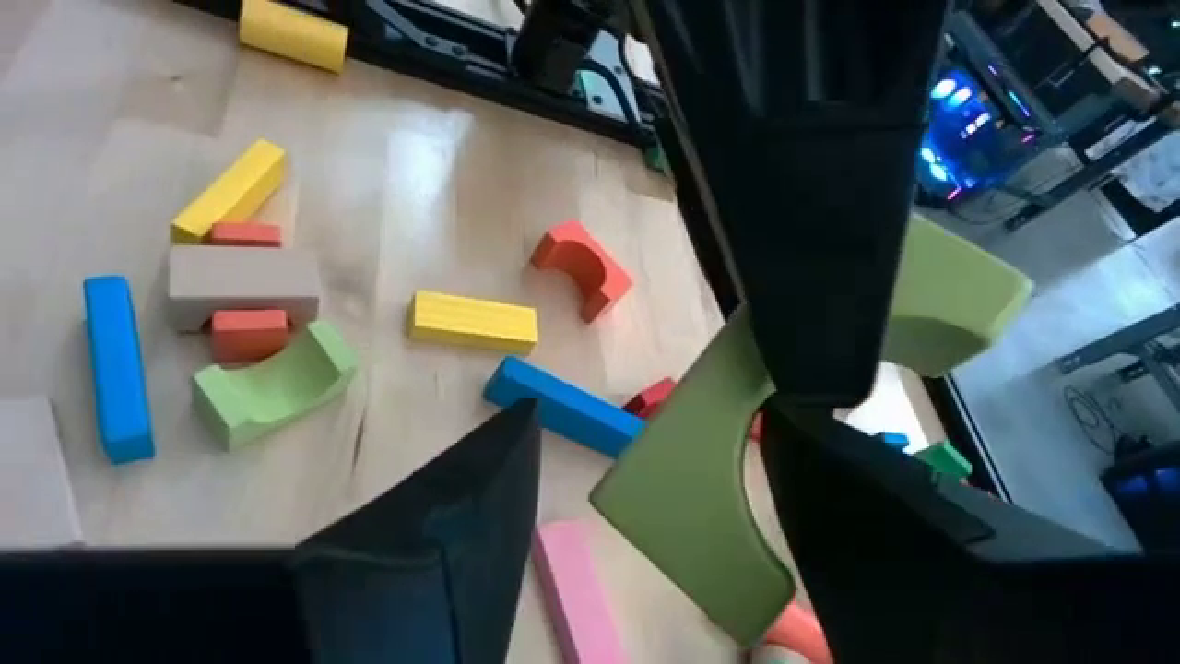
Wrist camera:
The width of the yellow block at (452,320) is 2.7 cm.
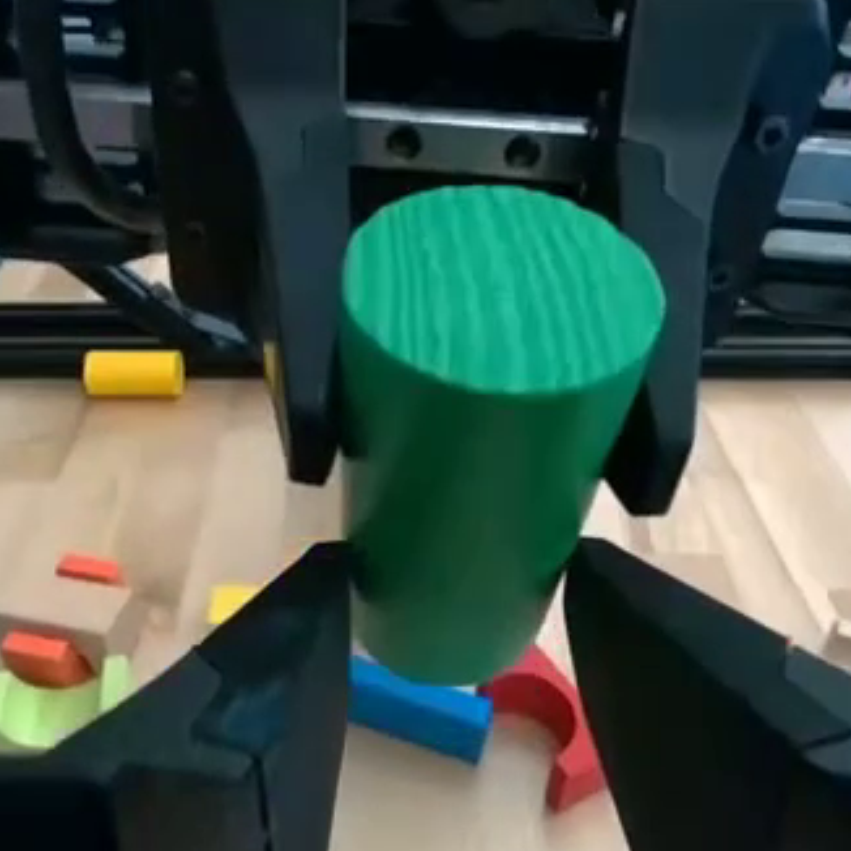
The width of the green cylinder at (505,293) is 2.6 cm.
